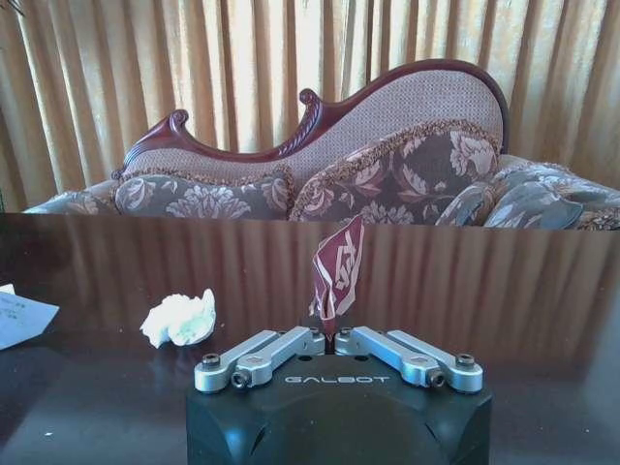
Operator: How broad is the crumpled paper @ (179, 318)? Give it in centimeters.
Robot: 5 cm wide.
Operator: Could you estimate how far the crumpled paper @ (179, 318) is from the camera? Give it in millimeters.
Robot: 243 mm.
